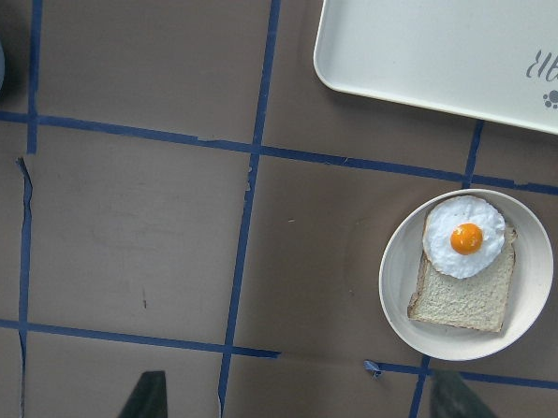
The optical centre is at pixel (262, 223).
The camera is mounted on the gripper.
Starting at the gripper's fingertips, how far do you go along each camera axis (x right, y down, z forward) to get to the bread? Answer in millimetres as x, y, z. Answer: 227, 33, 335
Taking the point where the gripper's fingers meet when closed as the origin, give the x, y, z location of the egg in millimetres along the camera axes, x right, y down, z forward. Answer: 203, -45, 304
